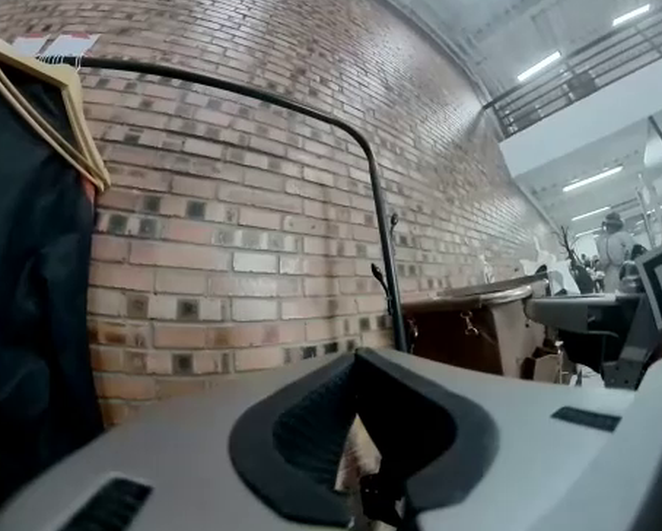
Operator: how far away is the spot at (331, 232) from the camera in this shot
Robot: 70.6 cm
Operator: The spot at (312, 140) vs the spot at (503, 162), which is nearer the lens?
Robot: the spot at (312, 140)
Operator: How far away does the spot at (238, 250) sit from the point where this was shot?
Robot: 55.4 cm
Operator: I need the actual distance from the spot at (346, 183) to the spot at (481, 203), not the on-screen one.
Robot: 135.6 cm
